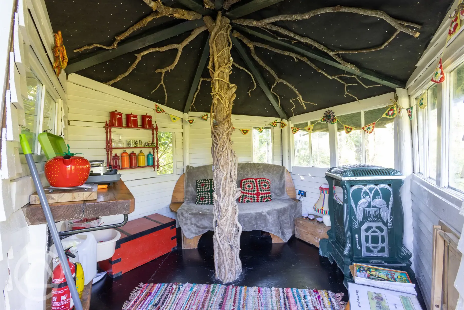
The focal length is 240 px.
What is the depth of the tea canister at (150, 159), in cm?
373.0
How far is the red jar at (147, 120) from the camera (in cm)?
360.4
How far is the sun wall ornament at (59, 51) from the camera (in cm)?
167.8
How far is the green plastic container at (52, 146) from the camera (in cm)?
126.4
